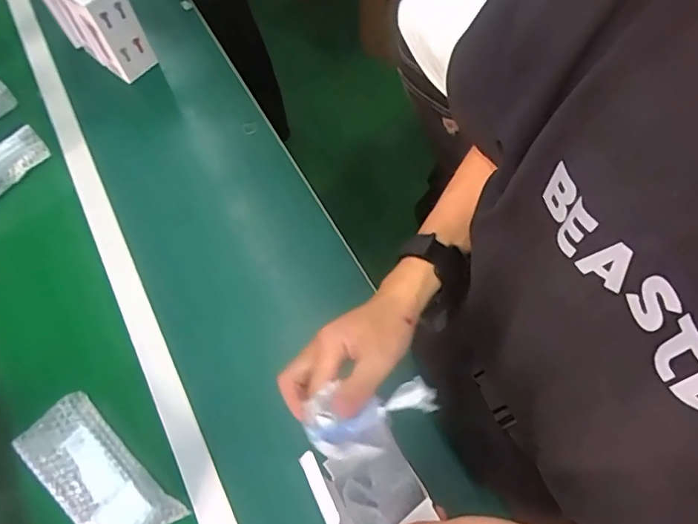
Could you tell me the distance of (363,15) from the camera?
5.761 ft

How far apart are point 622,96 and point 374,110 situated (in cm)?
185.9

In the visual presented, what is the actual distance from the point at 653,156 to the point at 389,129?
1677 millimetres

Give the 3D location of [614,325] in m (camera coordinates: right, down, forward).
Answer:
(0.152, 0.036, 0.293)

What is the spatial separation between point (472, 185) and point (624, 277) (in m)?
0.200

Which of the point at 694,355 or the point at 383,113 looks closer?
the point at 694,355

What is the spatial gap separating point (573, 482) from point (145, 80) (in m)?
0.931

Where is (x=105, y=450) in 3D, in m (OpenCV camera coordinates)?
(-0.290, 0.225, 0.603)

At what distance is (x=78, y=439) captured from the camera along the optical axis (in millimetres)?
612

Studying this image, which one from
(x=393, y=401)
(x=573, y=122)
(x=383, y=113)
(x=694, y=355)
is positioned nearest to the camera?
(x=694, y=355)

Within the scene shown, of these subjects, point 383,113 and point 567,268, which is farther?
point 383,113

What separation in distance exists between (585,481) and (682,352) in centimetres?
13.9

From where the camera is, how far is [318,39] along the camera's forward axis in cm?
193.1

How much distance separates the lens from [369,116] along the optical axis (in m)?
2.014

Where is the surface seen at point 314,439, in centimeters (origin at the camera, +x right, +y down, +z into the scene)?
(-2.3, 11.9, 34.2)

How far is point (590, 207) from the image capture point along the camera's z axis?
0.934 feet

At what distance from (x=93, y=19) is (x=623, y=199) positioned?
2.858ft

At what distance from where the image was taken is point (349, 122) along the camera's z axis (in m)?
1.993

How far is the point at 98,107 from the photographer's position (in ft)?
2.907

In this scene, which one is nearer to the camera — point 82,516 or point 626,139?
point 626,139

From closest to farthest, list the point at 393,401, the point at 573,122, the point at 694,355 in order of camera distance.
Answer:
the point at 694,355, the point at 573,122, the point at 393,401

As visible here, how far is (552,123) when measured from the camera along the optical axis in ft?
0.954

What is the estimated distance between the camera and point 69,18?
35.58 inches
